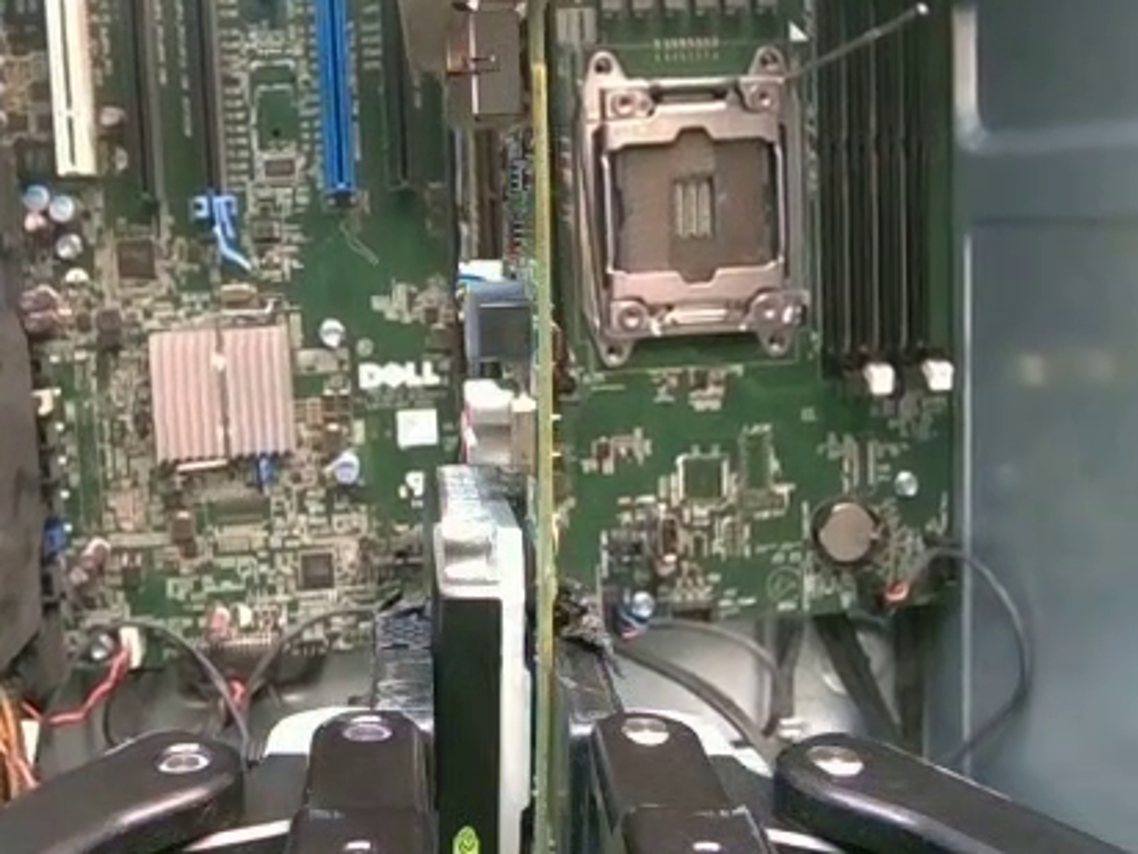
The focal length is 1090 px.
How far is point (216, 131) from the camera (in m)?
0.339
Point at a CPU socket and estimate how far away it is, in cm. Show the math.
Location: (691, 192)
Opposite edges: (682, 80), (695, 336)
Apparent size = √((695 - 682)² + (336 - 80)²) = 256 px
Physical size ≈ 8.4 cm
Depth = focal length × physical size / apparent size = 1090 × 8.4 / 256 = 35.8 cm
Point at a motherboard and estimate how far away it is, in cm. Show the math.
Location: (274, 247)
Opposite edges: (27, 242), (948, 135)
Apparent size = √((948 - 27)² + (242 - 135)²) = 927 px
Physical size ≈ 30.6 cm
Depth = focal length × physical size / apparent size = 1090 × 30.6 / 927 = 36.0 cm
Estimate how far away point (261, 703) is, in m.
0.366
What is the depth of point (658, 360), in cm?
36.6
